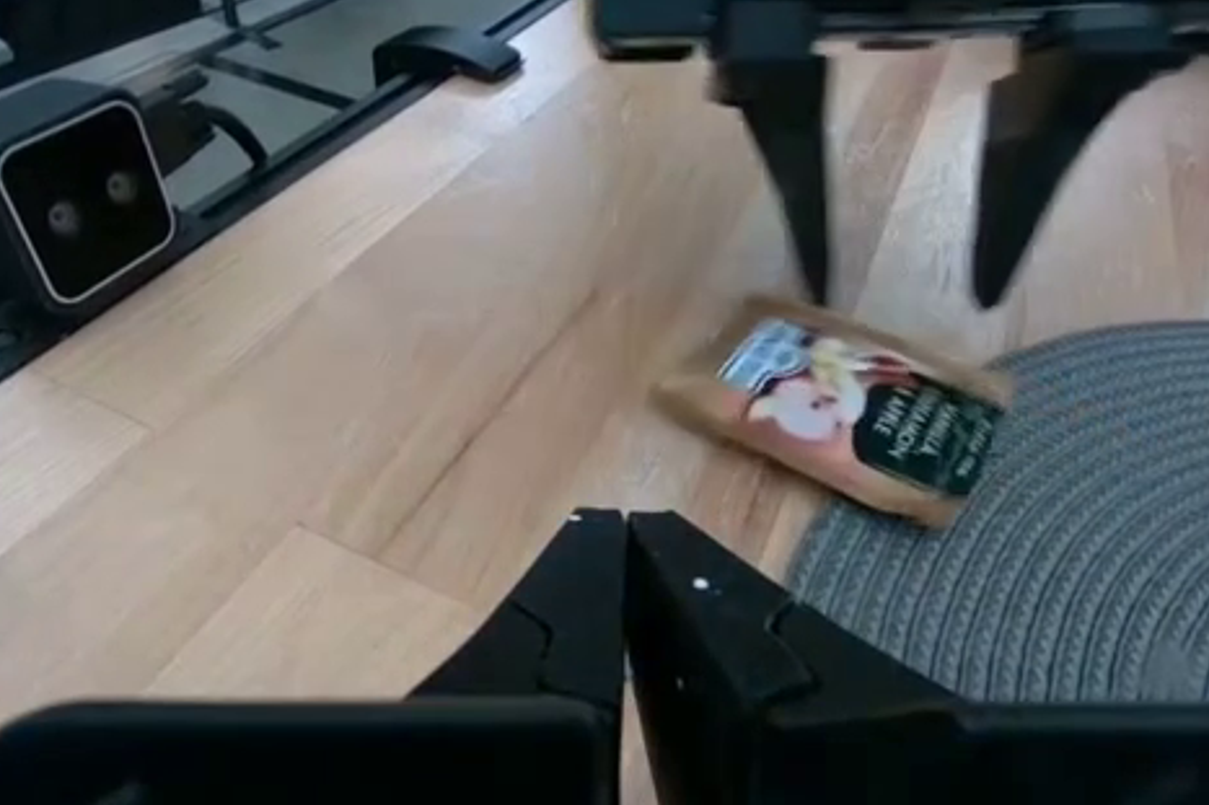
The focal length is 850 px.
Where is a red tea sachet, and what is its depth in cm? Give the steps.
Pixel: (814, 389)
Edge pixels: (700, 354), (985, 458)
Apparent size = sqrt((985 - 700)^2 + (458 - 354)^2) = 303 px
True size ≈ 7.3 cm
Distance from the camera = focal length * true size / apparent size = 850 * 7.3 / 303 = 20.5 cm
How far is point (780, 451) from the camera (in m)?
0.201
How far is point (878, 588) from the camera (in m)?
0.175
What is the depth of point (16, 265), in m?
0.201
